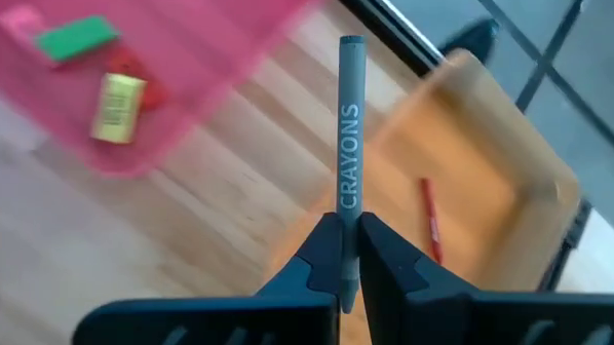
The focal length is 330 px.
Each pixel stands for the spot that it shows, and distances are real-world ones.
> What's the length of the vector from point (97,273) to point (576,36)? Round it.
226 centimetres
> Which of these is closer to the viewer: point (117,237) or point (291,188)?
point (117,237)
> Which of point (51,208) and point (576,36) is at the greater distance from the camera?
point (576,36)
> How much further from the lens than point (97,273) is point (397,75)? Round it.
10 centimetres
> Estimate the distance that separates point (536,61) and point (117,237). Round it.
192 centimetres
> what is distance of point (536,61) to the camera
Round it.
157 centimetres
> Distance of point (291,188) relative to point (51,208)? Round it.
17 centimetres
